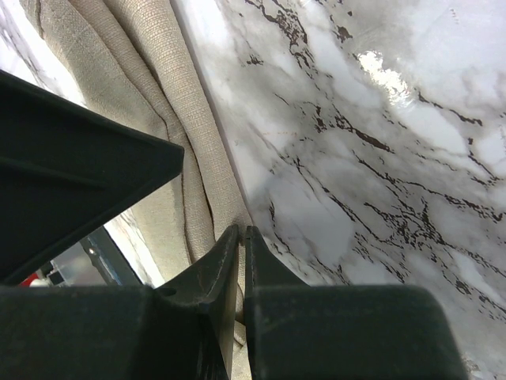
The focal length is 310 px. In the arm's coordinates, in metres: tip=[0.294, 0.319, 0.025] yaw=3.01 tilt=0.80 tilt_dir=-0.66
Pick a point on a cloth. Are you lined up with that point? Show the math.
Cloth: pixel (122, 47)
Spot straight below the gripper: (254, 224)
Offset right in the image ≈ -0.063 m
Offset up in the image ≈ 0.079 m
Image right, in the arm's axes = (cos(yaw), sin(yaw)) = (cos(3.01), sin(3.01)) = (-0.991, 0.131)
Image up, in the arm's axes = (-sin(yaw), cos(yaw)) = (-0.131, -0.991)
Move = offset right × image right + offset up × image up = -0.063 × (-0.991, 0.131) + 0.079 × (-0.131, -0.991) = (0.052, -0.087) m
New position = tip + move = (0.294, 0.319) + (0.052, -0.087) = (0.346, 0.232) m
Length of the move = √(0.052² + (-0.087)²) = 0.101 m
Lined up (within 0.02 m)? 0.101 ≥ 0.02, so no
